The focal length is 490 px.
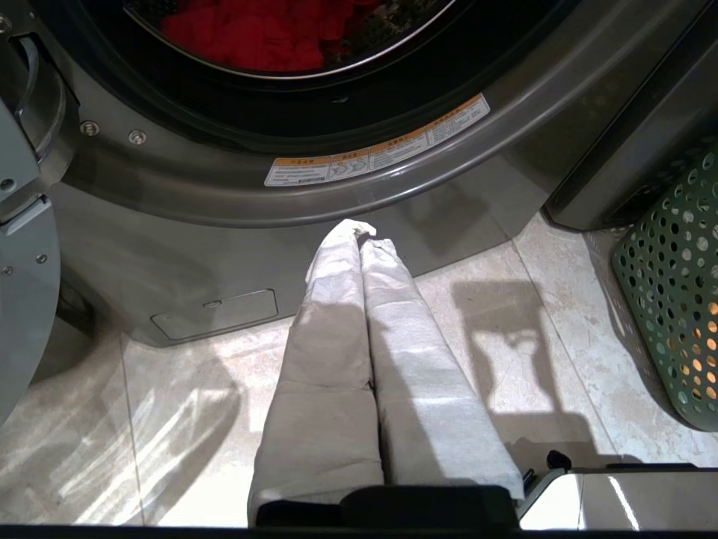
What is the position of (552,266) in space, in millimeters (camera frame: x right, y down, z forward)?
(328, -6, 876)

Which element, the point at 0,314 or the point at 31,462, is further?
the point at 31,462

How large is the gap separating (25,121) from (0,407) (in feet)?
0.76

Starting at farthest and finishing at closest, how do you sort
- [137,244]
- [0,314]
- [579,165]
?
[579,165], [137,244], [0,314]

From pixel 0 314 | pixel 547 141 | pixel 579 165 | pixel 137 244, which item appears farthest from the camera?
pixel 579 165

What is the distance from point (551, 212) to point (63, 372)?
840 millimetres

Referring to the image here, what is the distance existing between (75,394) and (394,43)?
2.159 ft

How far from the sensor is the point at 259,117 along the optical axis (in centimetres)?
45.7

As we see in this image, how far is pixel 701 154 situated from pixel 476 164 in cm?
31.0

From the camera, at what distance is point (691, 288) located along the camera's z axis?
0.69 meters

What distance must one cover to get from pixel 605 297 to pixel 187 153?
28.63 inches

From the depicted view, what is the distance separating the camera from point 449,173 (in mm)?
556

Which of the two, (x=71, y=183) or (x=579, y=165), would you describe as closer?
(x=71, y=183)

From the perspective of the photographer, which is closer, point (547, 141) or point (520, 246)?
point (547, 141)

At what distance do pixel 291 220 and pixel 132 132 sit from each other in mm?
184

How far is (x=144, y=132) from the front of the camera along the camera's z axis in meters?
0.39

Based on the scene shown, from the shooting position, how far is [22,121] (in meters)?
0.27

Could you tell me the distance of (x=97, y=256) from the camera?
0.46 meters

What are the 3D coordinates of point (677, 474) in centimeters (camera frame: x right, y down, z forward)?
(29.1, 18.9, 47.7)

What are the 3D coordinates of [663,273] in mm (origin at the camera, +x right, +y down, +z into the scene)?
(433, 6, 746)

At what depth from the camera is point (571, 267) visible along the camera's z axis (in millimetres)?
879

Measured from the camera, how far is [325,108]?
0.50m

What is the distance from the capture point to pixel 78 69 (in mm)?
319
